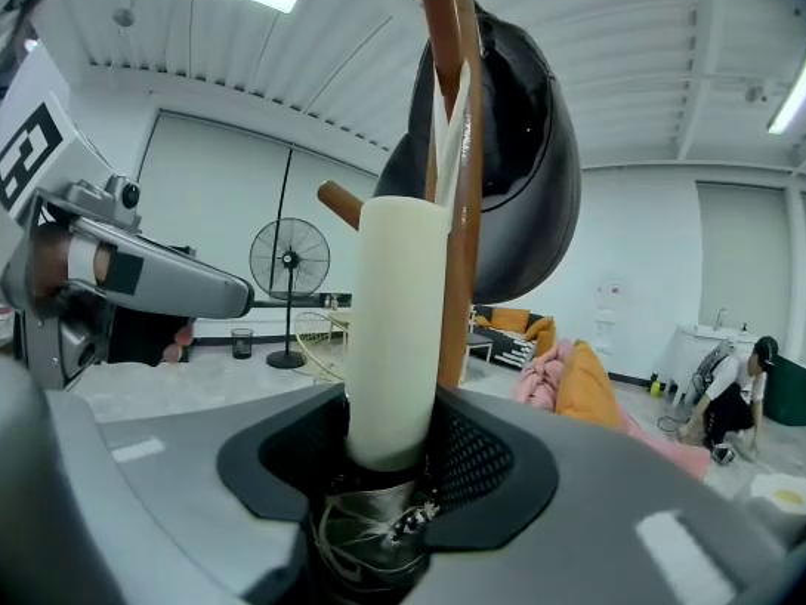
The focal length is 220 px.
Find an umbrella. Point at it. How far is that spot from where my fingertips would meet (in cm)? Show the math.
Where the fingertips would meet: at (378, 382), depth: about 10.7 cm
Umbrella: at (395, 327), depth: about 8.1 cm
Forward = object depth - fingertip depth = 8.1 - 10.7 = -2.6 cm
Right of the fingertips: about 0.8 cm
Down from the fingertips: about -3.4 cm
Straight-line distance = sqrt(forward^2 + right^2 + down^2) = sqrt((-2.6)^2 + 0.8^2 + (-3.4)^2) = 4.4 cm
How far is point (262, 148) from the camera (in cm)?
230.6
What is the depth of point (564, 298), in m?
2.404
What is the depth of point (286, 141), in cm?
239.7
